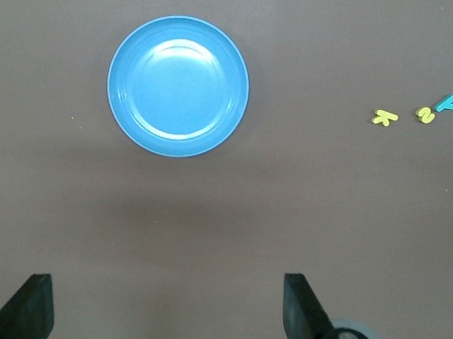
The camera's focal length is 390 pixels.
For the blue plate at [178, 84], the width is 8 in.
